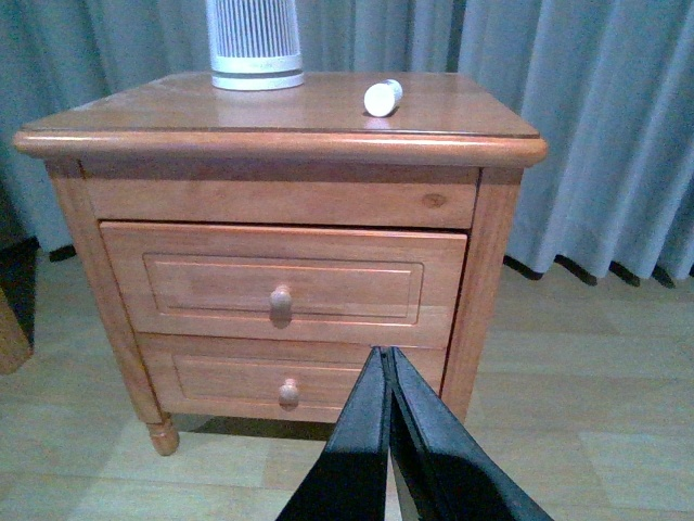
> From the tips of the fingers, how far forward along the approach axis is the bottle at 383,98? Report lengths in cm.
35.6
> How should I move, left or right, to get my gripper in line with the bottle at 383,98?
right
